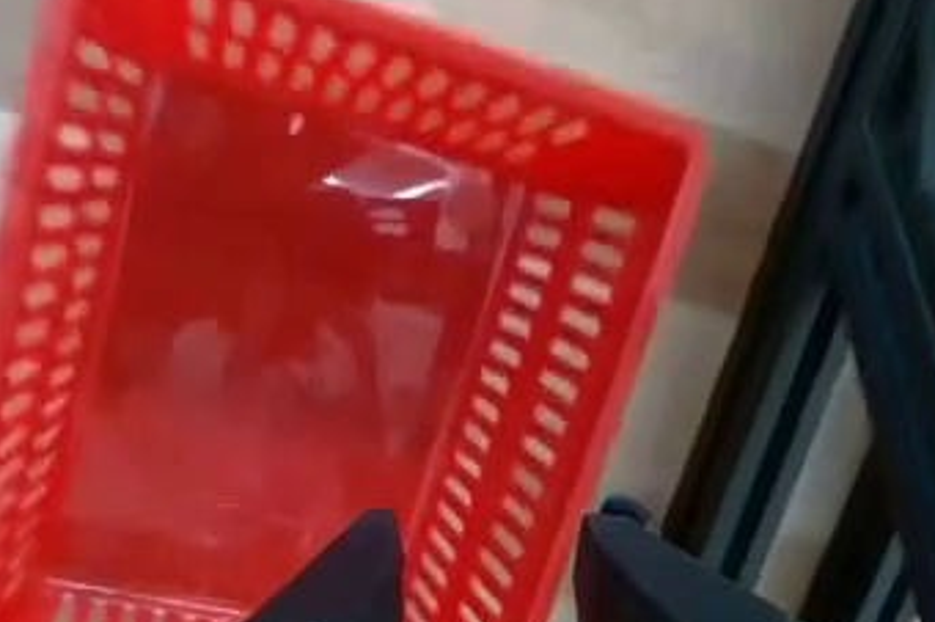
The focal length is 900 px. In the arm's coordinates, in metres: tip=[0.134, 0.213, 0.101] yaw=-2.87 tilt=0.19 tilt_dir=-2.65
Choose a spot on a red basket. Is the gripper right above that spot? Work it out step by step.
Red basket: pixel (312, 364)
Spot straight below the gripper: (367, 318)
Gap right in the image: about -0.013 m
Gap up in the image: about -0.011 m
Image right, in the arm's axes = (cos(yaw), sin(yaw)) = (cos(-2.87), sin(-2.87)) = (-0.963, -0.268)
Image up, in the arm's axes = (-sin(yaw), cos(yaw)) = (0.268, -0.963)
Move = gap right * image right + gap up * image up = -0.013 * (-0.963, -0.268) + (-0.011) * (0.268, -0.963) = (0.010, 0.014) m
Goal = tip + move = (0.134, 0.213) + (0.010, 0.014) = (0.144, 0.227) m
Distance to move = sqrt(0.010^2 + 0.014^2) = 0.017 m
Lined up (within 0.02 m)? 0.017 < 0.02, so yes
